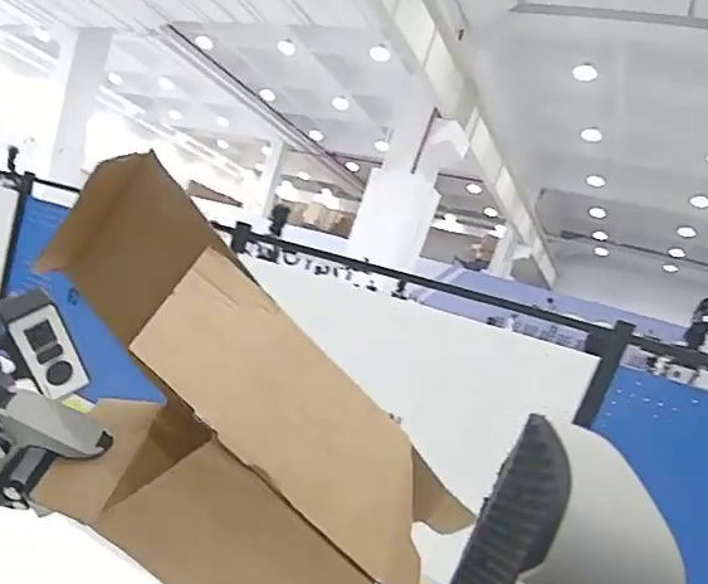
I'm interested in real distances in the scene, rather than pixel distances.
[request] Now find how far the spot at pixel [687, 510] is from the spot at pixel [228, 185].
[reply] 6.41 meters
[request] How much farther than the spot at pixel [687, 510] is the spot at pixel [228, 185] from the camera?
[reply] 5.62 meters
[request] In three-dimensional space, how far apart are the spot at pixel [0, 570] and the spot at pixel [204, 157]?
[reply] 7.07 meters
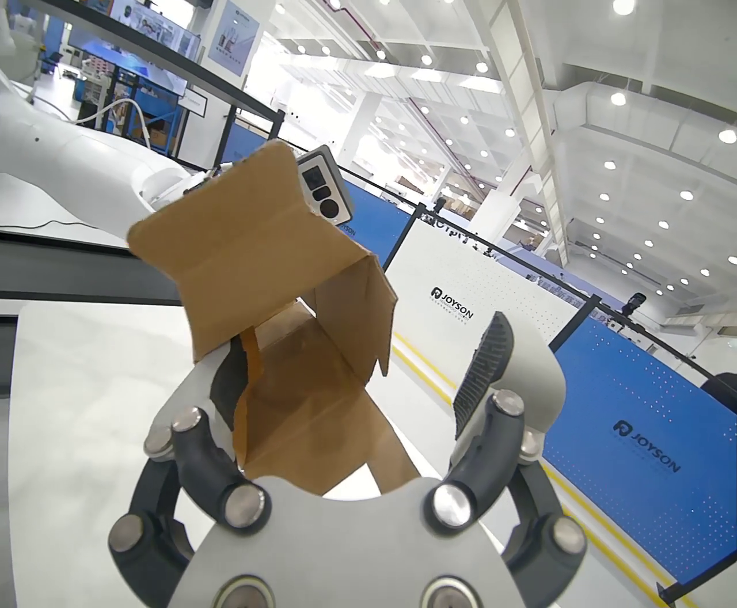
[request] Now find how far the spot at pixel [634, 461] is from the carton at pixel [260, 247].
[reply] 2.22 meters
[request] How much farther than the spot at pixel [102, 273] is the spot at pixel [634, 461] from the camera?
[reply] 0.58 meters
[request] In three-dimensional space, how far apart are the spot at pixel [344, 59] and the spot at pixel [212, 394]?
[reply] 7.59 meters
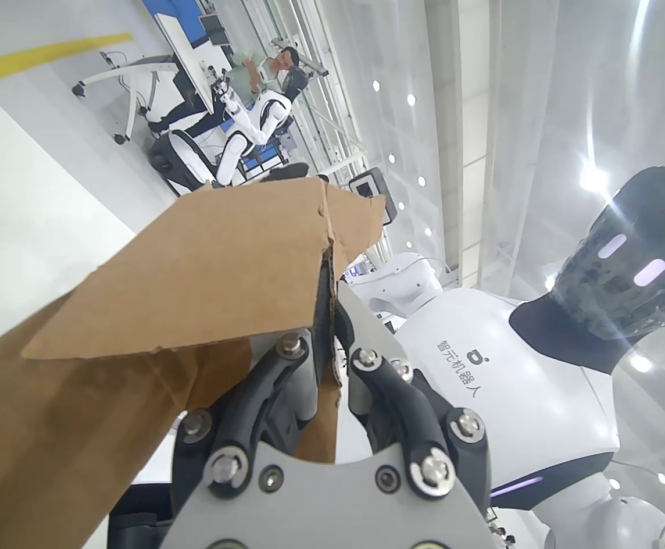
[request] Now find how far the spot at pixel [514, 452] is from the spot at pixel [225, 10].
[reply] 6.90 meters
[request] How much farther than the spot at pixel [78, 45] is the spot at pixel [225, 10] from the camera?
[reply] 2.71 meters
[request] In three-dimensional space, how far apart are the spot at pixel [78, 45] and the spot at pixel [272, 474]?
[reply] 3.33 meters
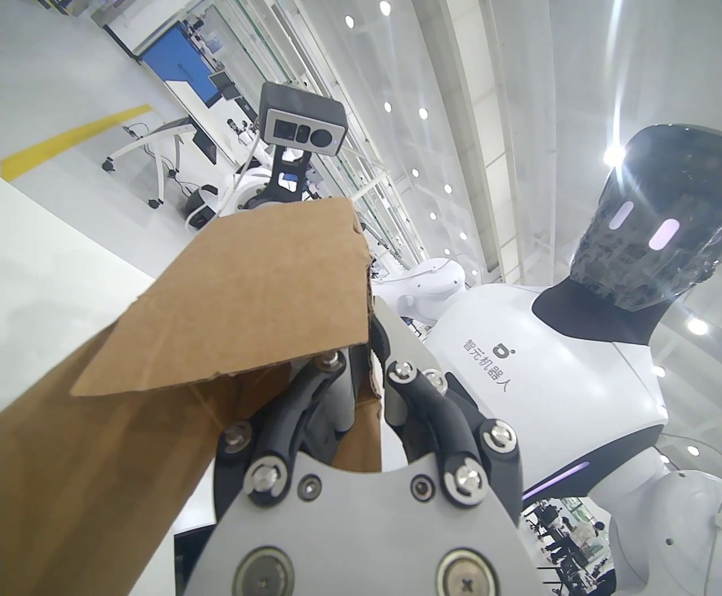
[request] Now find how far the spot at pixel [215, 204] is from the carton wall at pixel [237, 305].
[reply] 2.73 meters
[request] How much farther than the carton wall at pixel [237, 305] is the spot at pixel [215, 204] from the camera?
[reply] 2.25 meters
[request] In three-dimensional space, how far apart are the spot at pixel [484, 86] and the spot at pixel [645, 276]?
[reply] 4.79 meters
